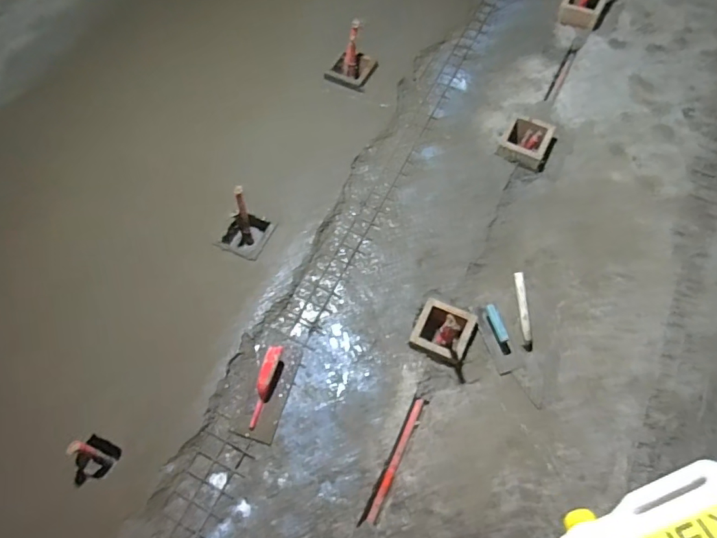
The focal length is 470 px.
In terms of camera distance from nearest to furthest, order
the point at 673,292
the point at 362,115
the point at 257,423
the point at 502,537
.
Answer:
the point at 502,537 → the point at 257,423 → the point at 673,292 → the point at 362,115

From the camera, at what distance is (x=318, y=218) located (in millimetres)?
1566

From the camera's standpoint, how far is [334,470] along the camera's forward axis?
4.182 ft

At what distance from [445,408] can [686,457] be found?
0.631m

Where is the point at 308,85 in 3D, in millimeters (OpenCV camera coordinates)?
(-183, -677, 1733)

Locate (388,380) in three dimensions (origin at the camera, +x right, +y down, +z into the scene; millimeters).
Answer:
(88, 325, 1372)

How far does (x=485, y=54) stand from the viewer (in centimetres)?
187.8

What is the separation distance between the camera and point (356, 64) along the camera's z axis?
1787 millimetres

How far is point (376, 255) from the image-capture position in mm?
1537

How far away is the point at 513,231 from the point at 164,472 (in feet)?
4.177

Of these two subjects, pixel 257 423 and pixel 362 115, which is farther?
pixel 362 115

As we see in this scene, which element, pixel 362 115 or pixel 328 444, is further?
pixel 362 115

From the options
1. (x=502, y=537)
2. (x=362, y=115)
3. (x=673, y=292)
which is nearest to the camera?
(x=502, y=537)

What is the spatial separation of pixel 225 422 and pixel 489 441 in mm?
740

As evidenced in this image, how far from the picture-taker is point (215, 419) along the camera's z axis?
131.6 centimetres

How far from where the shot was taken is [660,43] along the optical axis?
6.153 ft

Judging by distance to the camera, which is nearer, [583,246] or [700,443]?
[700,443]

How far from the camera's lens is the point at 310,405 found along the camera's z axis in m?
1.336

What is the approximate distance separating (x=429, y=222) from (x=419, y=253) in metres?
0.124

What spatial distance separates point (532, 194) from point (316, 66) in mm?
926

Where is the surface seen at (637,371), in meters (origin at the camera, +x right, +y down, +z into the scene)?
(0.822, 0.301, 1.382)

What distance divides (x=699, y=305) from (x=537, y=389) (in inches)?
23.07

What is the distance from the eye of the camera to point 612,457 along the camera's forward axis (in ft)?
4.158
